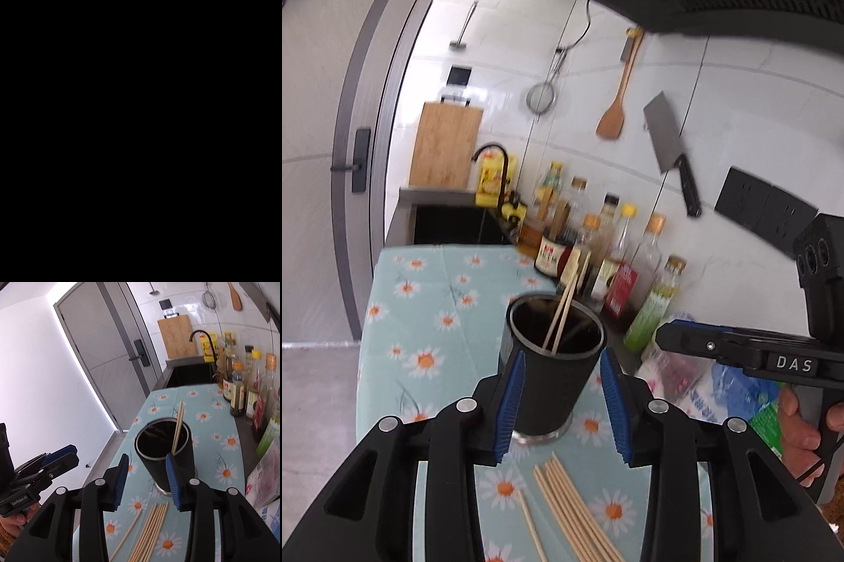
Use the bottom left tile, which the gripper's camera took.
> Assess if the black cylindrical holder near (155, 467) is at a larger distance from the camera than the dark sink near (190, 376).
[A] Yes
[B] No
[B] No
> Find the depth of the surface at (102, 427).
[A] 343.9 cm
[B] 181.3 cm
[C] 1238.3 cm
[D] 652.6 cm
[B] 181.3 cm
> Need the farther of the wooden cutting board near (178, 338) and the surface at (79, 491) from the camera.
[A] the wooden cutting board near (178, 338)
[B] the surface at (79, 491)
[A] the wooden cutting board near (178, 338)
